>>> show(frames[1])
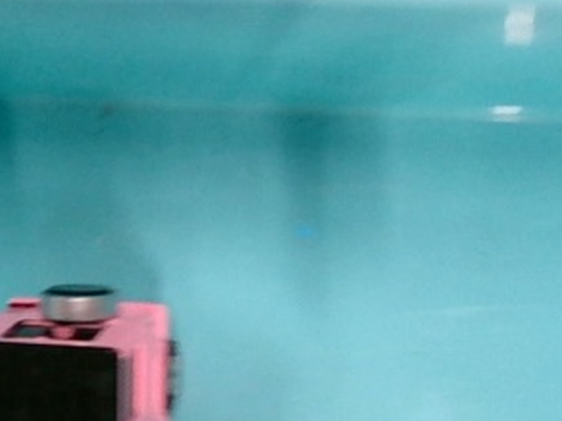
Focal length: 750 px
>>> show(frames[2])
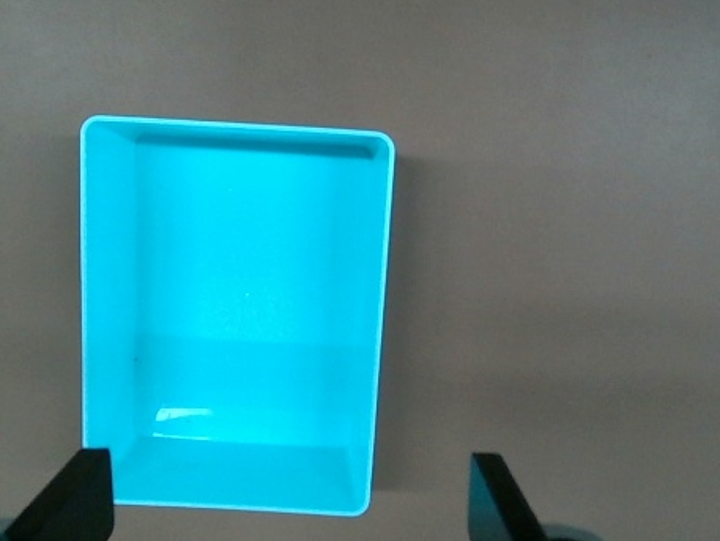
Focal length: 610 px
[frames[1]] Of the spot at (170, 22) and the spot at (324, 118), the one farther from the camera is the spot at (324, 118).
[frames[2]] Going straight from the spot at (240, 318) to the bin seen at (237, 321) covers 0.4 cm.
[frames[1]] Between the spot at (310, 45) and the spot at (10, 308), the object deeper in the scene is the spot at (10, 308).
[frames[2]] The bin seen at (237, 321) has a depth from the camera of 55.2 cm.
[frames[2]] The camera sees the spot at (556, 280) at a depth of 54.6 cm.
